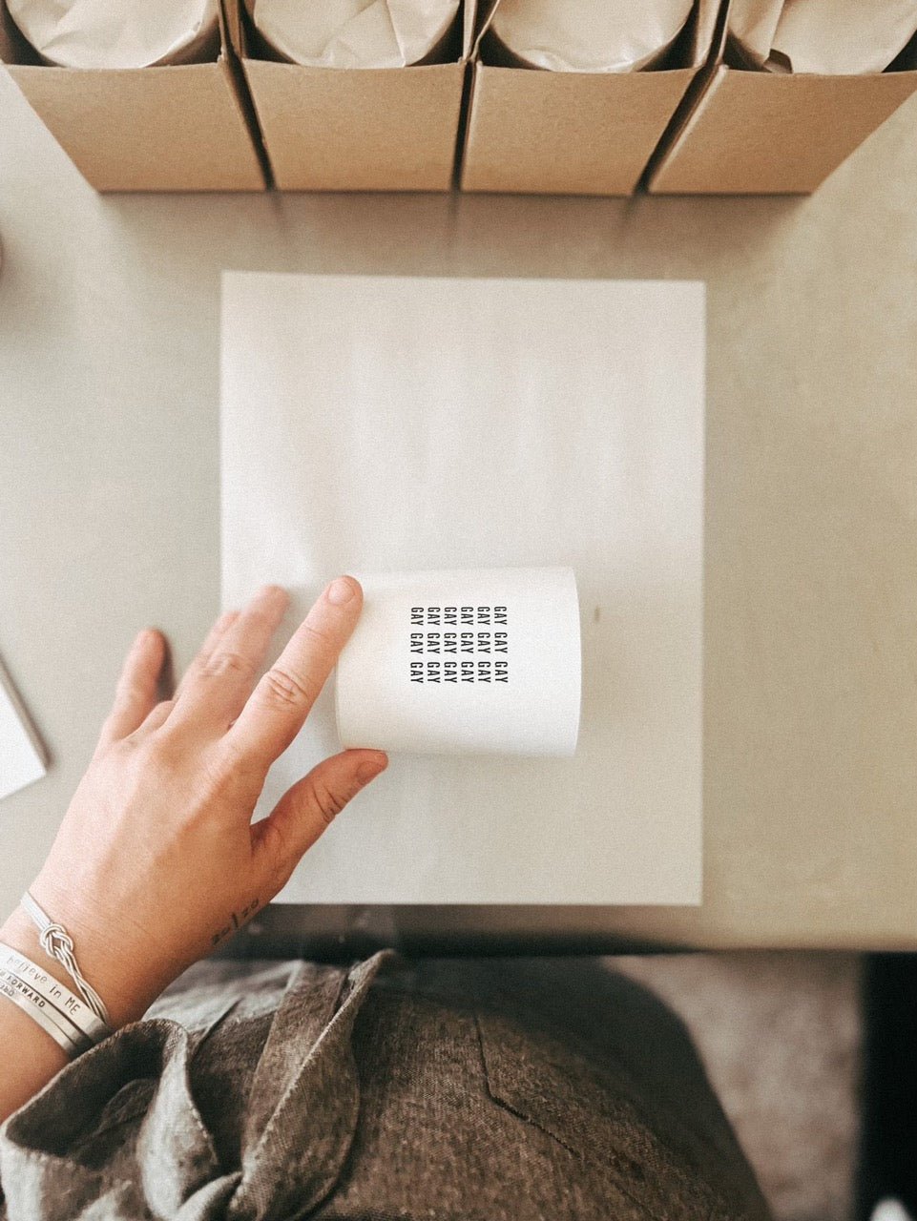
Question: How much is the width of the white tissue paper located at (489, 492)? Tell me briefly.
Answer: About 220 mm across.

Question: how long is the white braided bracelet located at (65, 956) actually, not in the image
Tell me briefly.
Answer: I make the white braided bracelet located at (65, 956) about 61 mm.

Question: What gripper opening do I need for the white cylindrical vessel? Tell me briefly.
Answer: The white cylindrical vessel: about 70 mm.

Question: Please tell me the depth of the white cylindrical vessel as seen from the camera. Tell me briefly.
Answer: It's about 340 mm away.

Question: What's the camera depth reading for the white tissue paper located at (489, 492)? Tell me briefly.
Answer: 415 mm or so.

